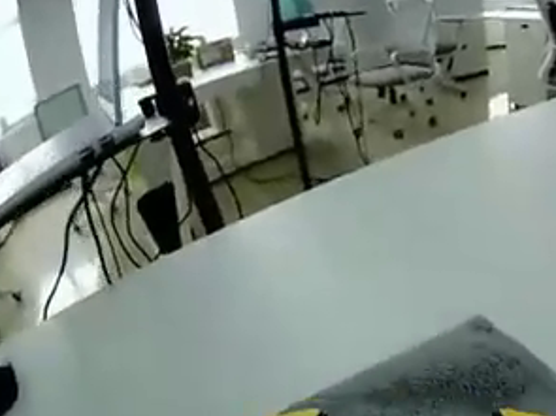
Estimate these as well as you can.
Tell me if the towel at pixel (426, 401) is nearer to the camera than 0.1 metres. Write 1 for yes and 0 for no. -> 0
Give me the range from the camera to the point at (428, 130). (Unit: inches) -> 101.0 inches
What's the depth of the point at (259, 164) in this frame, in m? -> 2.867 metres
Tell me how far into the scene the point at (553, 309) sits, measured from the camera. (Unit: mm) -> 191 millimetres
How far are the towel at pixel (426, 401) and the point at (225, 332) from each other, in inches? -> 5.8 inches
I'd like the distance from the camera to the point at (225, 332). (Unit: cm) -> 26.8 centimetres
